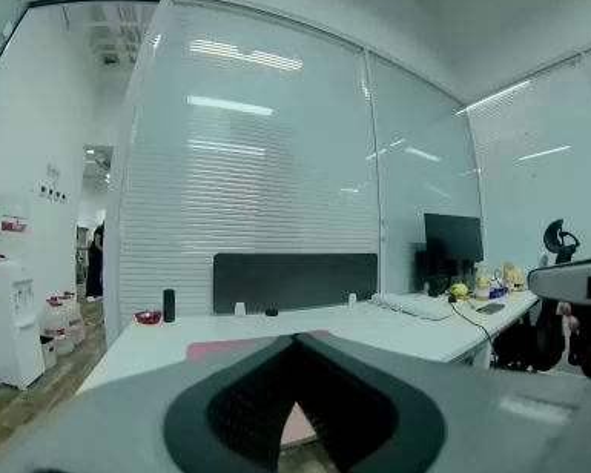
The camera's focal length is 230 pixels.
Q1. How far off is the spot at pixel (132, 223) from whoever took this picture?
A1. Looks like 75.3 cm.

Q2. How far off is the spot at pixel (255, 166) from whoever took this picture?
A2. Looks like 94.2 cm.

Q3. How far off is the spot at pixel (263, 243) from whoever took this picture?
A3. Looks like 95.2 cm.

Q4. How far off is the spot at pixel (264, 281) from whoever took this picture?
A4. Looks like 91.6 cm.

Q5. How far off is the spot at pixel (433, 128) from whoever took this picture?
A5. Looks like 142.9 cm.

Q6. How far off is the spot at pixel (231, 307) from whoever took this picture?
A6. Looks like 86.1 cm.

